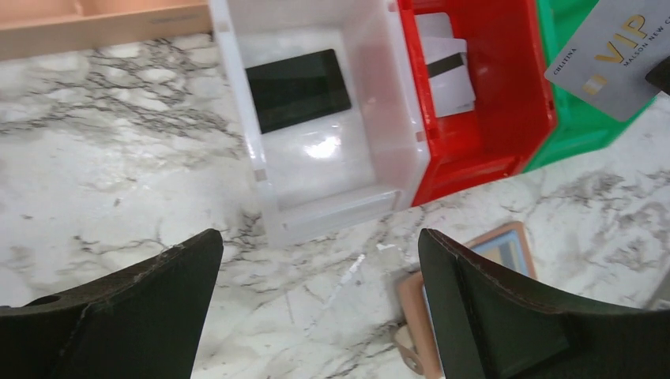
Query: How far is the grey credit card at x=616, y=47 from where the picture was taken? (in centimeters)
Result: The estimated depth of the grey credit card at x=616, y=47 from the camera is 18.2cm.
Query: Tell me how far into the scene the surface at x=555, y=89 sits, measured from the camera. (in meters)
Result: In camera coordinates, the surface at x=555, y=89 has a depth of 0.270m.
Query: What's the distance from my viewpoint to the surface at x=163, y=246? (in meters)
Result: The estimated depth of the surface at x=163, y=246 from the camera is 0.261m.
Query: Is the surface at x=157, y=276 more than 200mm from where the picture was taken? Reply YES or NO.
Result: NO
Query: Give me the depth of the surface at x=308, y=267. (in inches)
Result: The z-distance from the camera to the surface at x=308, y=267 is 11.6in.
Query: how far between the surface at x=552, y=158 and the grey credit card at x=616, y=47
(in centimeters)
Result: The segment joining the surface at x=552, y=158 and the grey credit card at x=616, y=47 has a length of 16.1cm.
